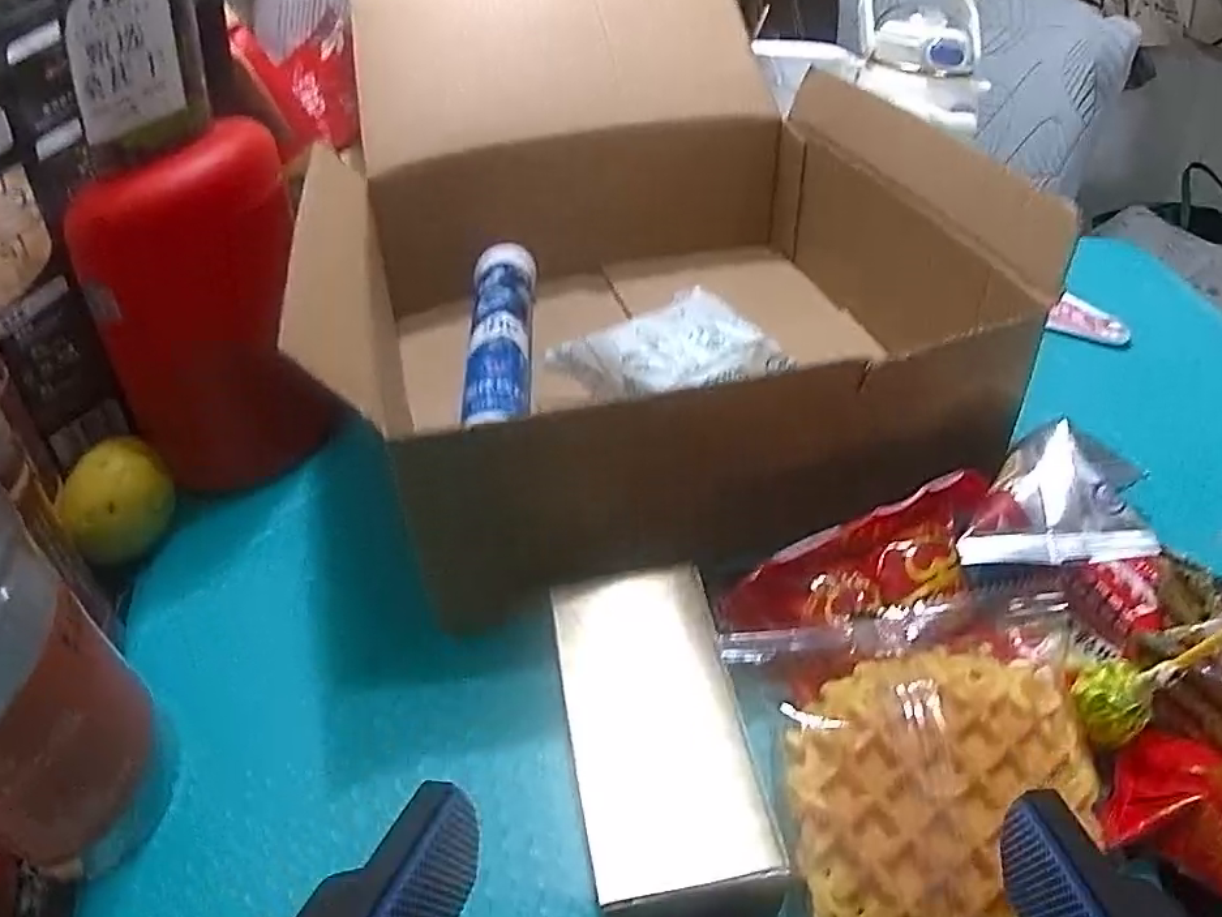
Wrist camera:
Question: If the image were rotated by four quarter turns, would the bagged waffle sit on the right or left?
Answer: Right

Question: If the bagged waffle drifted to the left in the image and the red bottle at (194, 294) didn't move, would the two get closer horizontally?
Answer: Yes

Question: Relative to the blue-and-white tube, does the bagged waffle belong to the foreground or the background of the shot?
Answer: The foreground

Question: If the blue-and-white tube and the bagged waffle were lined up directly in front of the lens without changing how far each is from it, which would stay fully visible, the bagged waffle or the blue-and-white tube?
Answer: The bagged waffle

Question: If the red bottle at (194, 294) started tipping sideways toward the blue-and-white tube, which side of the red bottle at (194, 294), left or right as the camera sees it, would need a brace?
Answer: Right

